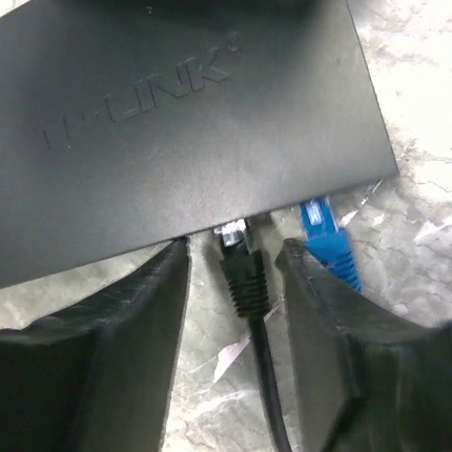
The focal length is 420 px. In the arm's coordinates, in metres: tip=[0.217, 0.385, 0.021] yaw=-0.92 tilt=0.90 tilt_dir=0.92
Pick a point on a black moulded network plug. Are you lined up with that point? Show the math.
Black moulded network plug: at (242, 258)
Spot straight below the gripper: (234, 249)
Offset right in the picture ≈ 0.003 m
Offset up in the picture ≈ -0.003 m
Picture right, in the arm's axes = (cos(yaw), sin(yaw)) = (cos(-0.92), sin(-0.92)) = (0.606, -0.796)
Picture up, in the arm's axes = (-sin(yaw), cos(yaw)) = (0.796, 0.606)
Move = offset right * picture right + offset up * picture up = 0.003 * (0.606, -0.796) + (-0.003) * (0.796, 0.606) = (-0.001, -0.004) m
New position = tip + move = (0.217, 0.385) + (-0.001, -0.004) = (0.216, 0.381) m
Length of the move = sqrt((-0.001)^2 + (-0.004)^2) = 0.004 m
Lined up (within 0.02 m)? 0.004 < 0.02, so yes
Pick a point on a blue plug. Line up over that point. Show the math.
Blue plug: at (326, 233)
Spot straight below the gripper: (234, 249)
Offset right in the picture ≈ 0.032 m
Offset up in the picture ≈ 0.006 m
Picture right, in the arm's axes = (cos(yaw), sin(yaw)) = (cos(-0.92), sin(-0.92)) = (0.606, -0.796)
Picture up, in the arm's axes = (-sin(yaw), cos(yaw)) = (0.796, 0.606)
Move = offset right * picture right + offset up * picture up = 0.032 * (0.606, -0.796) + 0.006 * (0.796, 0.606) = (0.024, -0.022) m
New position = tip + move = (0.217, 0.385) + (0.024, -0.022) = (0.241, 0.363) m
Length of the move = sqrt(0.024^2 + (-0.022)^2) = 0.033 m
Already lined up (within 0.02 m)? 0.033 >= 0.02, so no
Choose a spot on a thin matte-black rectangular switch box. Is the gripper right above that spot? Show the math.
Thin matte-black rectangular switch box: at (158, 105)
Spot straight below the gripper: (234, 249)
Offset right in the picture ≈ -0.020 m
Offset up in the picture ≈ 0.049 m
Picture right, in the arm's axes = (cos(yaw), sin(yaw)) = (cos(-0.92), sin(-0.92)) = (0.606, -0.796)
Picture up, in the arm's axes = (-sin(yaw), cos(yaw)) = (0.796, 0.606)
Move = offset right * picture right + offset up * picture up = -0.020 * (0.606, -0.796) + 0.049 * (0.796, 0.606) = (0.027, 0.046) m
New position = tip + move = (0.217, 0.385) + (0.027, 0.046) = (0.244, 0.431) m
Length of the move = sqrt(0.027^2 + 0.046^2) = 0.053 m
Lined up (within 0.02 m)? 0.053 >= 0.02, so no
